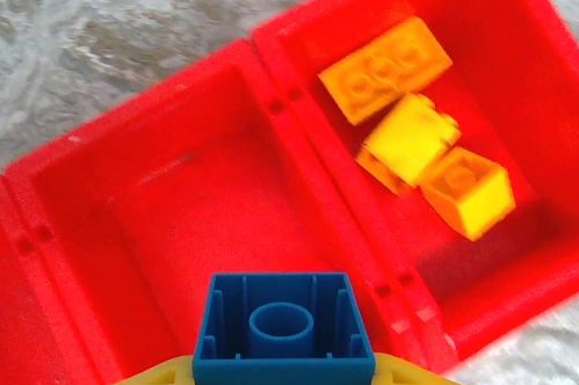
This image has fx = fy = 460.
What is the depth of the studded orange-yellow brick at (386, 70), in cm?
25.0
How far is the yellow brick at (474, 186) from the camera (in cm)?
23.3
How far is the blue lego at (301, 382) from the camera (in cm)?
7.9
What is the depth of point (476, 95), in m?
0.261
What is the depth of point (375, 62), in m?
0.246
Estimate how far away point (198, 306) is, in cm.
25.8
